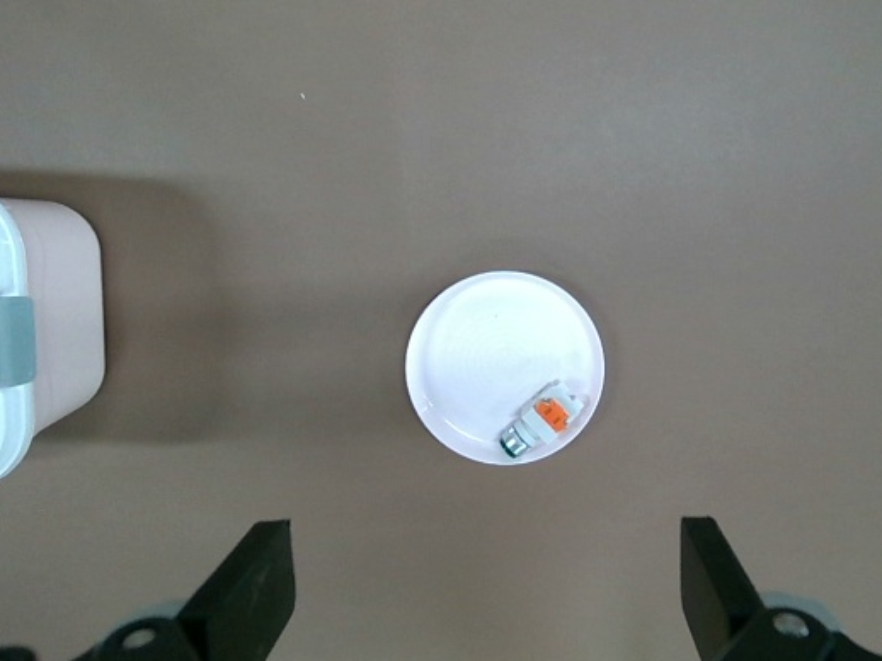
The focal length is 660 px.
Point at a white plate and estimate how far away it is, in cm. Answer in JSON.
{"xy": [501, 336], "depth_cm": 62.1}
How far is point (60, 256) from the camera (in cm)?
53.8
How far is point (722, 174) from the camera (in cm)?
60.6
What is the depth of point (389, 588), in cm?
66.2
